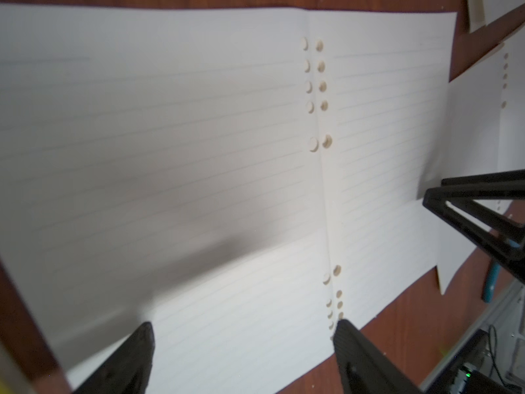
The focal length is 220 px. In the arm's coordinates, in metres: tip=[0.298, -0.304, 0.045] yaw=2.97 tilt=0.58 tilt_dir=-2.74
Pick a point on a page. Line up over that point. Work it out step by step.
Page: pixel (128, 127)
Where the gripper would land: (223, 291)
Offset right in the image ≈ -0.039 m
Offset up in the image ≈ 0.078 m
Image right, in the arm's axes = (cos(yaw), sin(yaw)) = (cos(2.97), sin(2.97)) = (-0.985, 0.171)
Image up, in the arm's axes = (-sin(yaw), cos(yaw)) = (-0.171, -0.985)
Move = offset right * image right + offset up * image up = -0.039 * (-0.985, 0.171) + 0.078 * (-0.171, -0.985) = (0.025, -0.083) m
New position = tip + move = (0.298, -0.304) + (0.025, -0.083) = (0.323, -0.387) m
Length of the move = sqrt(0.025^2 + (-0.083)^2) = 0.087 m
Lined up before moving (within 0.02 m)? 0.087 >= 0.02, so no
